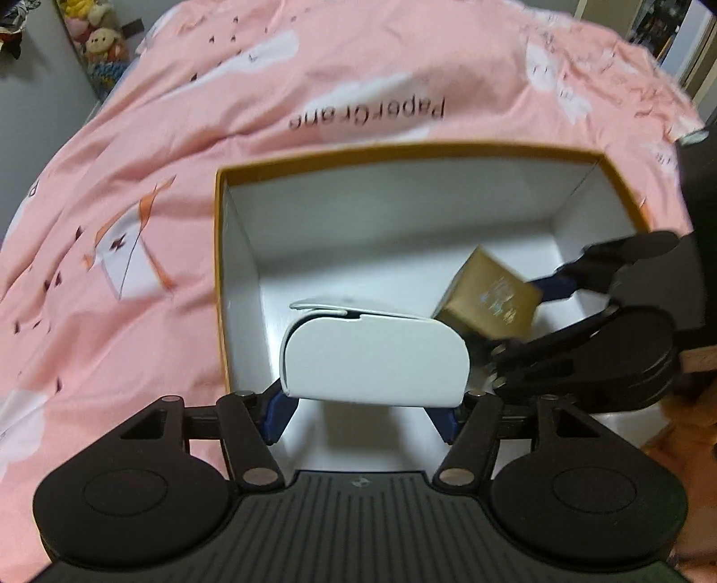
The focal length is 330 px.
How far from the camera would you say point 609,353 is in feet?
0.337

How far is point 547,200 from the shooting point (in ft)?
0.851

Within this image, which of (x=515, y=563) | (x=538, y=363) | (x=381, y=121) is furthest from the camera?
(x=381, y=121)

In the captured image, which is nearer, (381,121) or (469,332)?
(469,332)

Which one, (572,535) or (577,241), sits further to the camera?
(577,241)

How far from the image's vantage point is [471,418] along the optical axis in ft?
0.277

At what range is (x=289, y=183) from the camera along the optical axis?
7.24 inches

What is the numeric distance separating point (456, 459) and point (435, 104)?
1.188 feet

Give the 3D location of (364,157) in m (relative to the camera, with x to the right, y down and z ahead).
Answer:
(0.002, -0.081, 0.179)

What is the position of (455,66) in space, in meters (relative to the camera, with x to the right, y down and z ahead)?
(0.106, -0.258, 0.293)

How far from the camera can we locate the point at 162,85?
13.46 inches

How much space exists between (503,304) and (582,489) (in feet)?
0.509

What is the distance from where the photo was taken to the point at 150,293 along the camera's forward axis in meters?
0.214

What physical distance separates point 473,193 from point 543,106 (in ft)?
0.782

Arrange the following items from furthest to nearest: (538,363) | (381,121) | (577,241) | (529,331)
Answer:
(381,121)
(577,241)
(529,331)
(538,363)

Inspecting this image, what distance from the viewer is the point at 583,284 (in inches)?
6.93

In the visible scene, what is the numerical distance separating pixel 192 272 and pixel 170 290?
0.021 meters

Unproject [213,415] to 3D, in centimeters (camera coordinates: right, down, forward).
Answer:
(-4.3, 3.5, 8.9)

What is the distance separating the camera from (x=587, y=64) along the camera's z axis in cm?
47.7

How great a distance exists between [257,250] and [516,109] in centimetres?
33.3

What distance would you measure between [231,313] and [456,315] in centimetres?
12.3

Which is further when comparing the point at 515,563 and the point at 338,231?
the point at 338,231

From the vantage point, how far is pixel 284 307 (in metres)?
0.256
